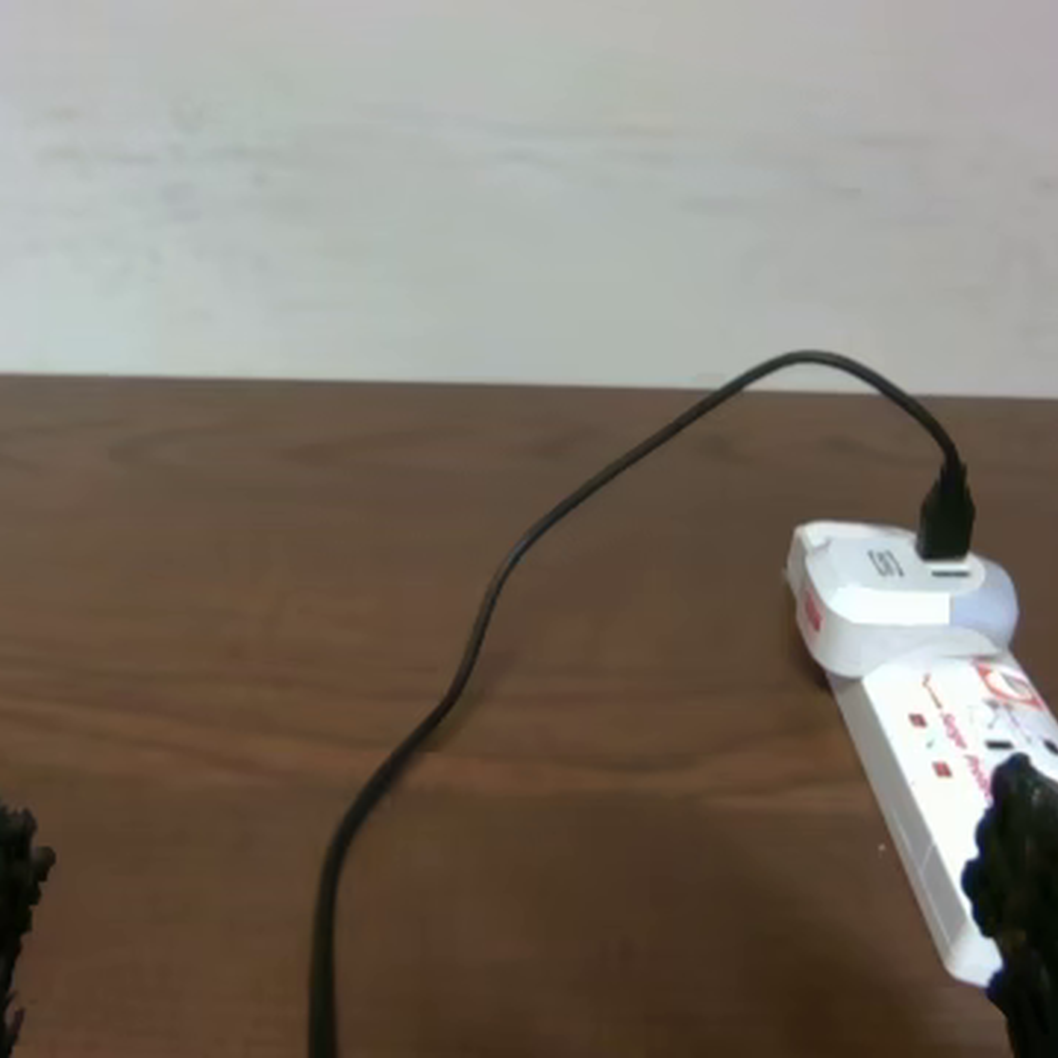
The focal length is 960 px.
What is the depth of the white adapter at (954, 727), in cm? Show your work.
True size ≈ 6.6 cm
Endpoints: (865, 767), (1035, 693)
Size in pixels = √((1035 − 865)² + (767 − 693)²) = 185 px
Depth = focal length × true size / size in pixels = 960 × 6.6 / 185 = 34.2 cm
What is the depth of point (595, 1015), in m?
0.25
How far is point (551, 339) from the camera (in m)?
0.60
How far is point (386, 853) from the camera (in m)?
0.30
